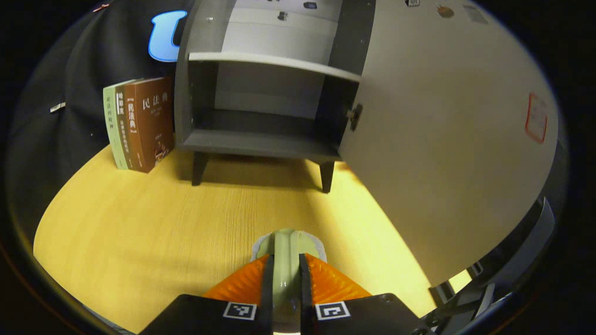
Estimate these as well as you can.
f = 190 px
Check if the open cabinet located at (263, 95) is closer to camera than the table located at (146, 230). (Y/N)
N
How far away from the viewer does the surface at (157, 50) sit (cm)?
Looks like 43.7 cm.
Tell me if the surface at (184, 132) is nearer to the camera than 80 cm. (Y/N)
Y
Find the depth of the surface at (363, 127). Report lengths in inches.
Approximately 13.3 in.
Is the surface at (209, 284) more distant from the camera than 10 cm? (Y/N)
Y
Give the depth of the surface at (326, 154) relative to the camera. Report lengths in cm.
Looks like 40.1 cm.
